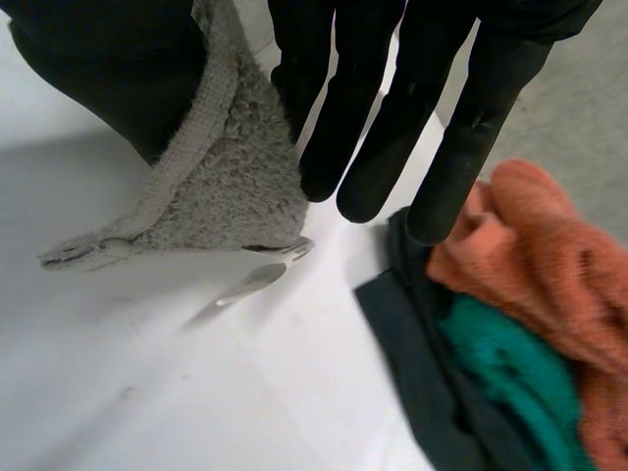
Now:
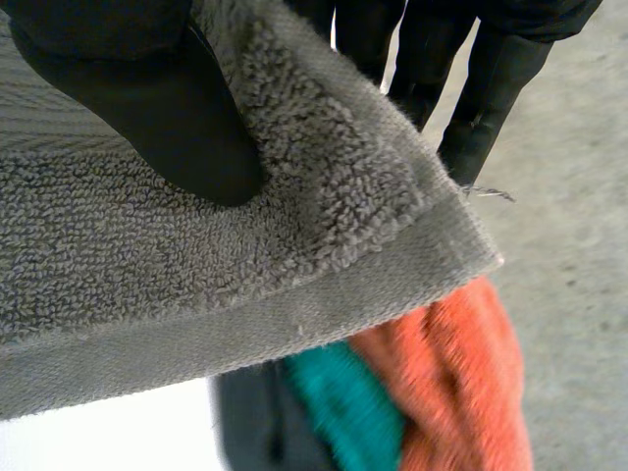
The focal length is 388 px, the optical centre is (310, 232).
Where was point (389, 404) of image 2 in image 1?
[556, 356]
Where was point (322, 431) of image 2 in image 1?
[499, 395]
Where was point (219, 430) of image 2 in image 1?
[408, 416]
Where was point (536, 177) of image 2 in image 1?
[596, 117]
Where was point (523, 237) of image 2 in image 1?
[600, 179]
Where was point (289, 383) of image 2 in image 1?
[457, 361]
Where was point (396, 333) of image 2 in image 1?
[559, 288]
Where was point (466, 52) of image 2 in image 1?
hidden
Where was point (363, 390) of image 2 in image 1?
[532, 348]
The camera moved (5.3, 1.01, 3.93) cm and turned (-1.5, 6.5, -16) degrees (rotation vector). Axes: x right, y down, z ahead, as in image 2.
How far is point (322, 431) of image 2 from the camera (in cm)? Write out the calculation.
Match in image 1: (499, 395)
Lens distortion: small
Corrected for the turn = (499, 395) rotated by (1.5, -6.5, 16) degrees = (399, 414)
Parallax in x = 399 - 322 = 77 px
Pixels from centre = 399 - 310 = 89 px
Depth = (focal length * move right - pixels from centre * move ahead) / parallax = (388 * 5.3 - 89 * 3.93) / 77 = (2056.4 - 349.77) / 77 = 1706.63 / 77 = 22.2 cm
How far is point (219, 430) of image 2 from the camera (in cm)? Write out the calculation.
Match in image 1: (408, 416)
Lens distortion: small
Corrected for the turn = (408, 416) rotated by (1.5, -6.5, 16) degrees = (311, 415)
Parallax in x = 311 - 219 = 92 px
Pixels from centre = 311 - 310 = 1 px
Depth = (focal length * move right - pixels from centre * move ahead) / parallax = (388 * 5.3 - 1 * 3.93) / 92 = (2056.4 - 3.93) / 92 = 2052.47 / 92 = 22.3 cm
